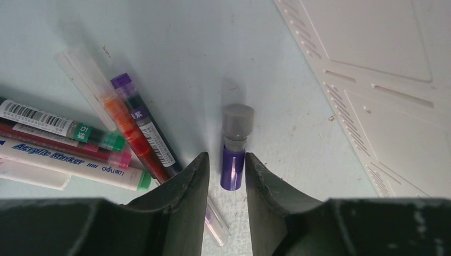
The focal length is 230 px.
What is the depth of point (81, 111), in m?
0.126
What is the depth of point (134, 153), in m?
0.142
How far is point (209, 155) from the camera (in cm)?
15.3
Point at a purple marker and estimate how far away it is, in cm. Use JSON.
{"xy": [237, 112], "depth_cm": 13.4}
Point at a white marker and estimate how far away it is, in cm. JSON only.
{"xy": [132, 178], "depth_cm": 14.0}
